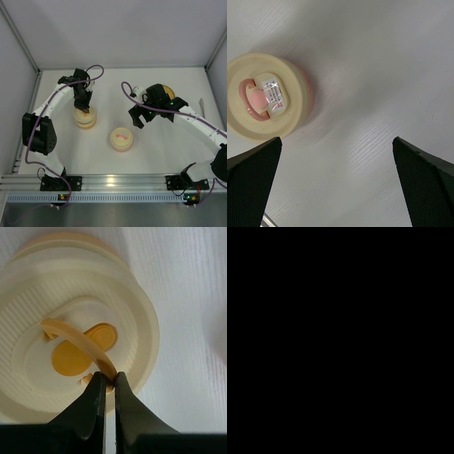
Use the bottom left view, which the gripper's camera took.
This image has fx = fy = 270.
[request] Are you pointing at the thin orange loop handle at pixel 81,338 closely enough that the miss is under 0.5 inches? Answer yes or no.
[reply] no
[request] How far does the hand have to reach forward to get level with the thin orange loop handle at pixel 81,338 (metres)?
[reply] 0.013
